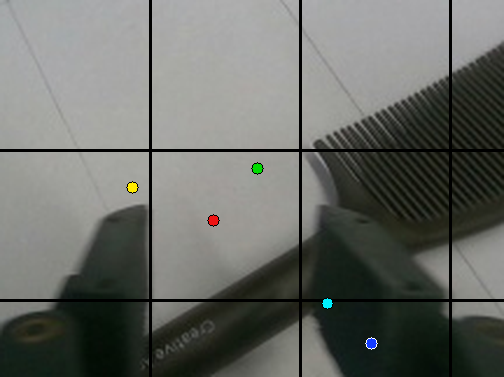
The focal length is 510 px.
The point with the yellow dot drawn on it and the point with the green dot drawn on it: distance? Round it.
4 cm
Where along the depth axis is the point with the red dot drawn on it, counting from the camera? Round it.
17 cm
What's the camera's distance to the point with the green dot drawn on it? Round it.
17 cm
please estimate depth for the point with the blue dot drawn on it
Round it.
8 cm
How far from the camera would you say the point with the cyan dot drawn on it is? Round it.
10 cm
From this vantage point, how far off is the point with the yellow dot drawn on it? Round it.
17 cm
